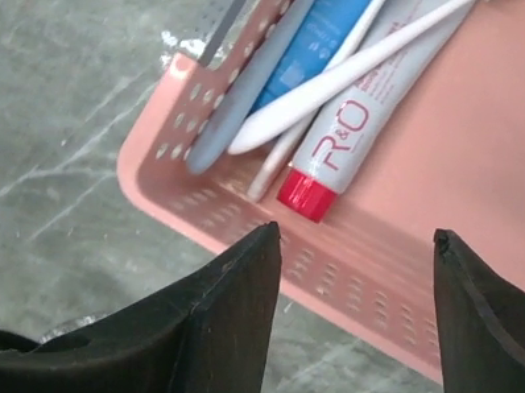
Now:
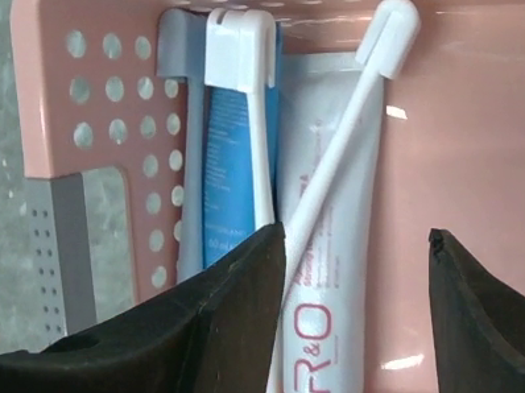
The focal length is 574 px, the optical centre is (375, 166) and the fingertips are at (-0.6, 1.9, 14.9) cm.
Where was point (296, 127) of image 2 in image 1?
out of view
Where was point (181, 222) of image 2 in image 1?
[293, 1]
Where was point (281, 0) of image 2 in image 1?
out of view
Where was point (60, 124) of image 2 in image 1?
out of view
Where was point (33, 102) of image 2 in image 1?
out of view
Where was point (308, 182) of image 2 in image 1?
[398, 28]
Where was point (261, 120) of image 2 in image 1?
out of view
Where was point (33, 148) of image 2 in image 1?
out of view
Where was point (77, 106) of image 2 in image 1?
out of view
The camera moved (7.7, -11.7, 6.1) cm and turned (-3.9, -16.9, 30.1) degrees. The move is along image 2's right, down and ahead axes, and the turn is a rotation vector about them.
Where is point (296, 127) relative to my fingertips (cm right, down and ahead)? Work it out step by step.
In image 1: out of view, so can't triangulate
Depth ≈ 22.7 cm
Right of the camera = (x - centre x) * depth / focal length = (296 - 375) * 22.7 / 574 = -3.1 cm
Down from the camera = (y - centre y) * depth / focal length = (127 - 166) * 22.7 / 574 = -1.5 cm
Offset = (right, down, depth) - fingertips = (-3.1, -1.5, 22.7) - (-0.6, 1.9, 14.9) = (-2.5, -3.4, 7.8) cm
Would the fingertips close on that exact spot? no
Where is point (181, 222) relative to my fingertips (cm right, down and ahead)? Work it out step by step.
In image 1: (293, 1)
Lens distortion: small
With the camera's turn undone = (293, 1) rotated by (3.9, 16.9, -30.1) degrees = (374, -17)
Parallax in y = -17 - 222 = -239 px
Pixels from centre = -17 - 166 = -183 px
Depth = (focal length * move down - pixels from centre * move ahead) / parallax = (574 * (-11.7) - (-183) * 6.1) / (-239) = (-6715.8 - (-1116.3)) / (-239) = -5599.5 / (-239) = 23.4 cm
Right of the camera = (x - centre x) * depth / focal length = (181 - 375) * 23.4 / 574 = -7.9 cm
Down from the camera = (y - centre y) * depth / focal length = (222 - 166) * 23.4 / 574 = 2.3 cm
Offset = (right, down, depth) - fingertips = (-7.9, 2.3, 23.4) - (-0.6, 1.9, 14.9) = (-7.3, 0.4, 8.5) cm
Would the fingertips close on that exact spot? no
